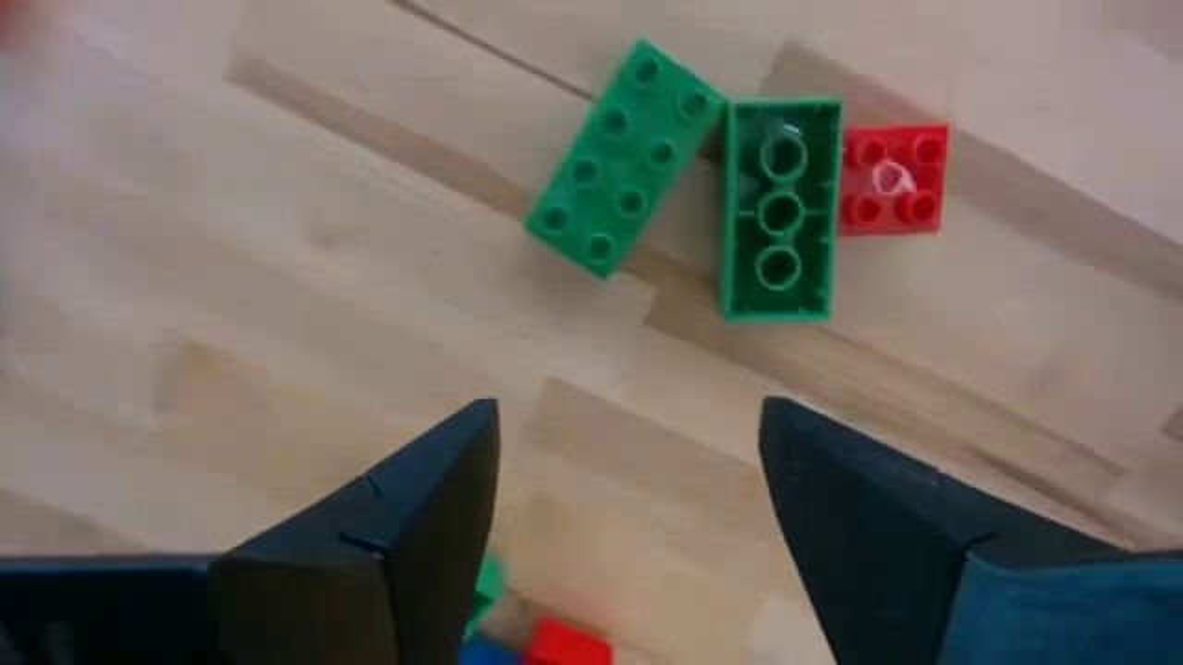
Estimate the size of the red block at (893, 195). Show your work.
Physical span ≈ 3.1 cm
Edges: (893, 234), (895, 124)
Span in pixels = √((895 - 893)² + (234 - 124)²) = 110 px
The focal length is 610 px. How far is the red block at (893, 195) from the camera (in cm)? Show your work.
Depth = focal length · physical span / span in pixels = 610 · 3.1 / 110 = 17.2 cm
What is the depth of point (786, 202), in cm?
17.5
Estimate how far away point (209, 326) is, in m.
0.211
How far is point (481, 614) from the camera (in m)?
0.212
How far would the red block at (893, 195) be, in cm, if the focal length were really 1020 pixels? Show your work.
Depth = focal length · physical span / span in pixels = 1020 · 3.1 / 110 = 28.7 cm
